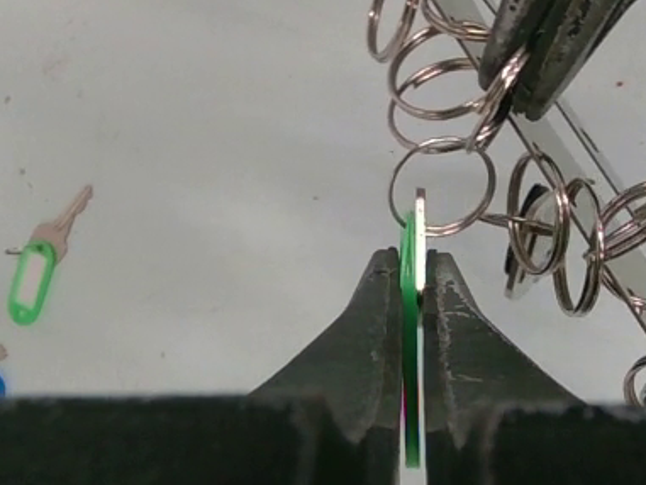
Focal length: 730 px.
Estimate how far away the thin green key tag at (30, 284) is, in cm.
41.6
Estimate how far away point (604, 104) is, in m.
0.326
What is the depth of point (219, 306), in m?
0.373
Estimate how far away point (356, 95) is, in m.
0.364
